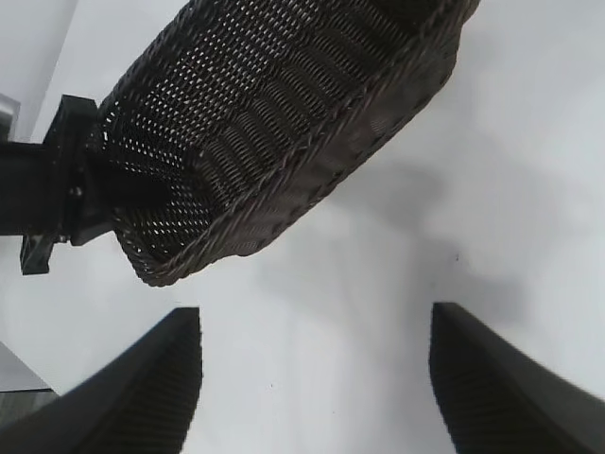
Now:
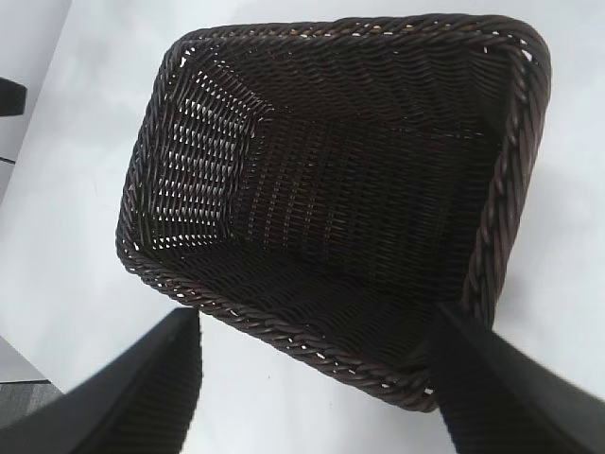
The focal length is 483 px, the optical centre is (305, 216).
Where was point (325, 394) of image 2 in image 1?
[331, 395]
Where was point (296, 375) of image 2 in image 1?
[301, 377]
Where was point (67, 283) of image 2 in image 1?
[69, 288]
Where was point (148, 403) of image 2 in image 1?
on the gripper
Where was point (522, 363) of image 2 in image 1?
on the gripper
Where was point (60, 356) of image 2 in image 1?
[62, 361]
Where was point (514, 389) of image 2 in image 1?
on the gripper
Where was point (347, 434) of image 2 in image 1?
[354, 434]
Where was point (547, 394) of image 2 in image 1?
on the gripper
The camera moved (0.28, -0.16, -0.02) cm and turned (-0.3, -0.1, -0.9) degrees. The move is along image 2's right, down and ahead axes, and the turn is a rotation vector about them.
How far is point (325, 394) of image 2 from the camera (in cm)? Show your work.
In image 1: (331, 395)
Lens distortion: small
Without the rotation = (331, 395) rotated by (0.3, 0.1, 0.9) degrees = (329, 393)
Shift in x = 329 - 325 = 4 px, too small to triangulate
Estimated depth ≈ 34.8 cm
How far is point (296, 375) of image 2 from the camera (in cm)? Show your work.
In image 1: (301, 377)
Lens distortion: small
Without the rotation = (301, 377) rotated by (0.3, 0.1, 0.9) degrees = (299, 374)
Shift in x = 299 - 296 = 3 px, too small to triangulate
Estimated depth ≈ 36.5 cm
